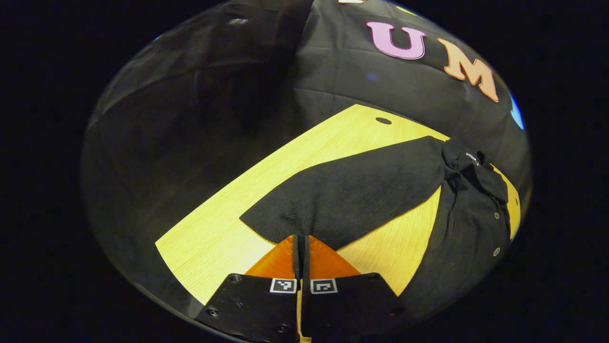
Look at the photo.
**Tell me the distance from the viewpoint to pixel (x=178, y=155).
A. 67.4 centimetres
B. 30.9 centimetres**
B. 30.9 centimetres

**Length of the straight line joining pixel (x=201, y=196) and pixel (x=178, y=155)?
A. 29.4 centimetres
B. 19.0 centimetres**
B. 19.0 centimetres

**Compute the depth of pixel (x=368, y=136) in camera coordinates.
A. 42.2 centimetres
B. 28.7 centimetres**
B. 28.7 centimetres

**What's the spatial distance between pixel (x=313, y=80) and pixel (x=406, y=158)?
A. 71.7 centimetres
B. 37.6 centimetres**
A. 71.7 centimetres

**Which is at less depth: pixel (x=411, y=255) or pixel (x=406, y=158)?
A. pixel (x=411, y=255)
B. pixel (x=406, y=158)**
A. pixel (x=411, y=255)

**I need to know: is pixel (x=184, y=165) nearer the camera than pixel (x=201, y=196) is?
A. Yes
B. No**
A. Yes

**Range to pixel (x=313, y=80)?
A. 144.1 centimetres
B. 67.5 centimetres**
B. 67.5 centimetres

